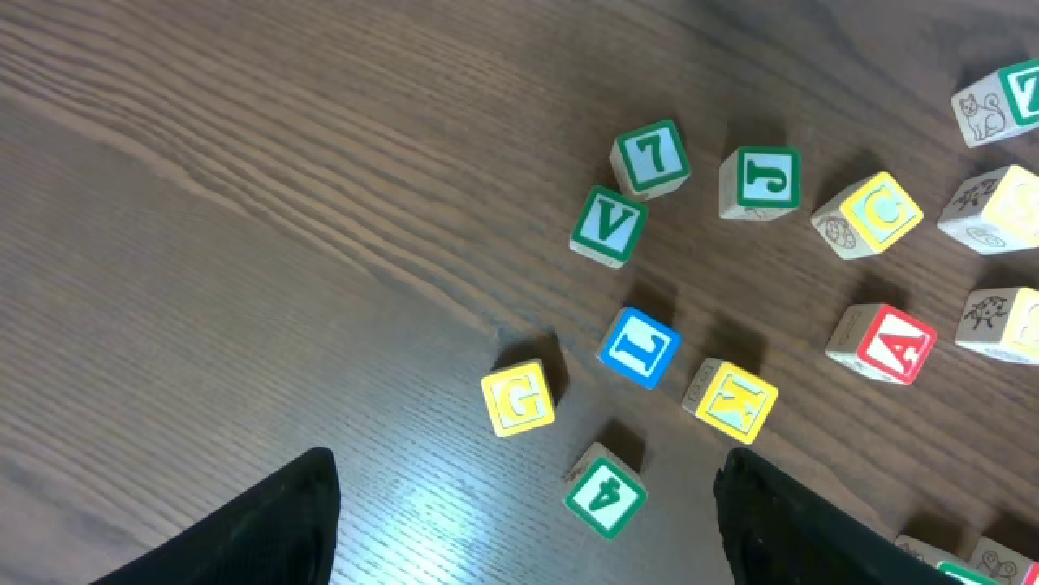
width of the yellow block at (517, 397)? Around 31 mm.
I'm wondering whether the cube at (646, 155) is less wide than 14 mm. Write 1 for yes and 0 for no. 0
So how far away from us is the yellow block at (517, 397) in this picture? Around 255 mm.
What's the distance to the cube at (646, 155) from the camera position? Around 258 mm.
